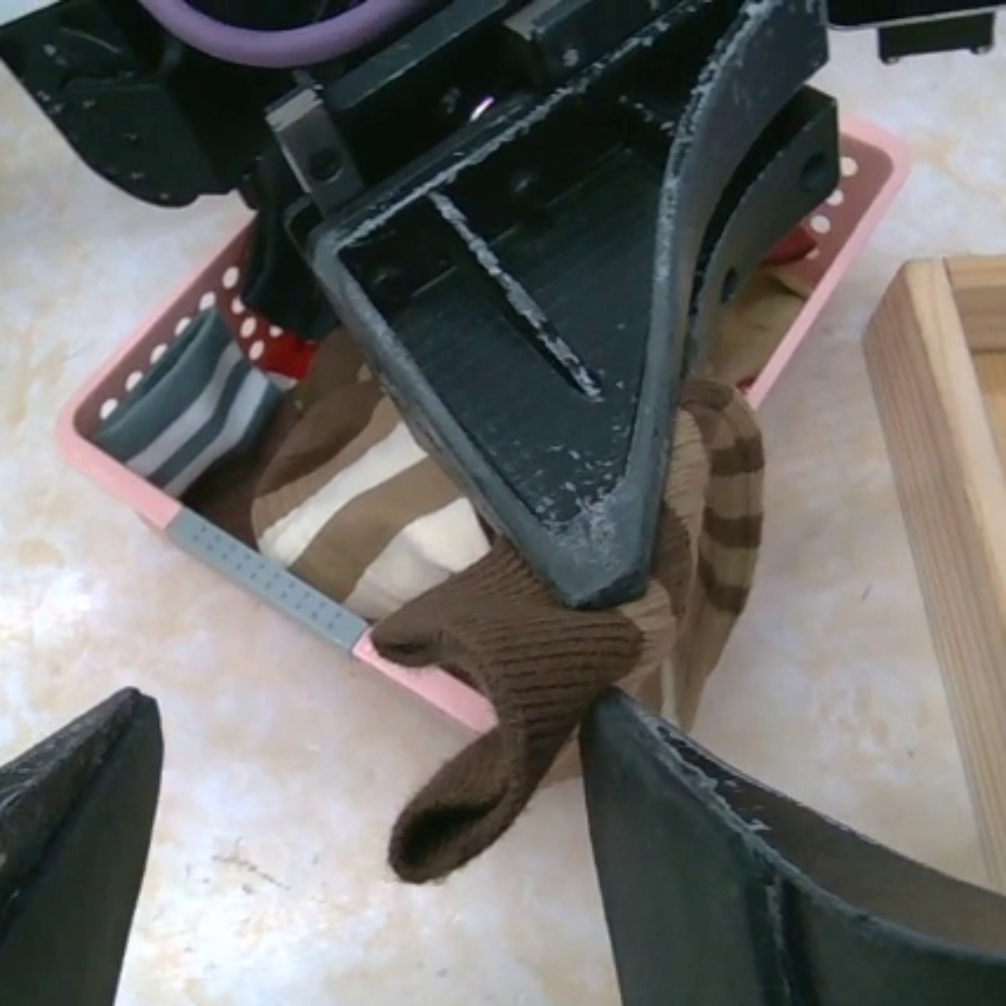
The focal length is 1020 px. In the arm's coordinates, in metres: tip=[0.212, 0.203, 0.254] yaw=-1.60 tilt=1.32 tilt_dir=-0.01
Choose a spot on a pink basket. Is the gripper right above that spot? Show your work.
Pink basket: at (870, 151)
Where the gripper would land: (406, 919)
Offset right in the image ≈ 0.186 m
Offset up in the image ≈ 0.279 m
Image right, in the arm's axes = (cos(yaw), sin(yaw)) = (cos(-1.60), sin(-1.60)) = (-0.029, -1.000)
Image up, in the arm's axes = (-sin(yaw), cos(yaw)) = (1.000, -0.029)
Move = offset right × image right + offset up × image up = 0.186 × (-0.029, -1.000) + 0.279 × (1.000, -0.029) = (0.274, -0.194) m
Goal = tip + move = (0.212, 0.203) + (0.274, -0.194) = (0.486, 0.009) m
Length of the move = √(0.274² + (-0.194)²) = 0.336 m
Lined up (within 0.02 m)? 0.336 ≥ 0.02, so no
